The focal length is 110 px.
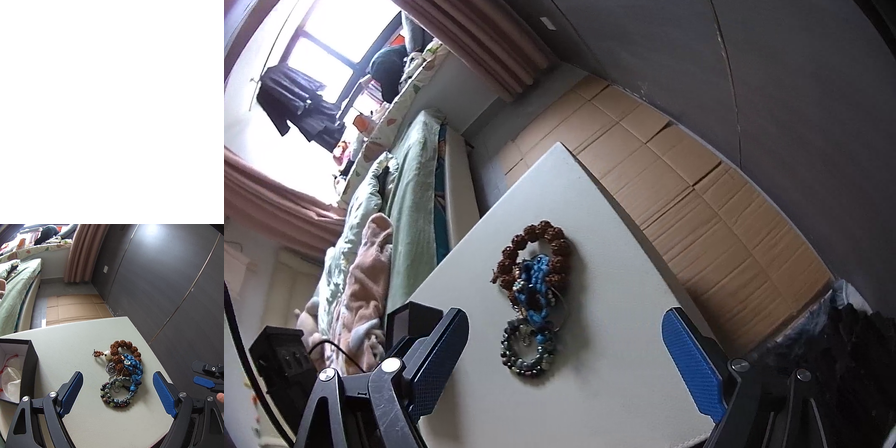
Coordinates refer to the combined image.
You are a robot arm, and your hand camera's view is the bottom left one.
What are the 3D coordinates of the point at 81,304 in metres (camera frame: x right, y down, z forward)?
(-0.334, -0.353, 1.112)

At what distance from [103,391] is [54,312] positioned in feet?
3.210

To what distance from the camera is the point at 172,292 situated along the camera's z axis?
1.692 ft

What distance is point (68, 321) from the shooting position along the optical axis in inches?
35.22

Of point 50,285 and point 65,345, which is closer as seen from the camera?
point 65,345

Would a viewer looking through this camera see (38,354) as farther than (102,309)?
No

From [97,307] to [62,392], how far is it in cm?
114.2

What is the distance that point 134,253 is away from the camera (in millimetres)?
693

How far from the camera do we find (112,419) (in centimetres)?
15.0

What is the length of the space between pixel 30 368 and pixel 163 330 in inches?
26.66

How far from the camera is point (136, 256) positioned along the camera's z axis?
0.686 m

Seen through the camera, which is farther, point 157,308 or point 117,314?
point 117,314

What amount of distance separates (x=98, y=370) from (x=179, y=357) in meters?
0.533

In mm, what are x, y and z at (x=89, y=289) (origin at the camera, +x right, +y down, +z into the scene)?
(-336, -679, 1408)

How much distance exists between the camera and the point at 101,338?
10.90 inches

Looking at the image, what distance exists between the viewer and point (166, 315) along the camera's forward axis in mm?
584

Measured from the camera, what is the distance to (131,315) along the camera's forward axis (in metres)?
0.870
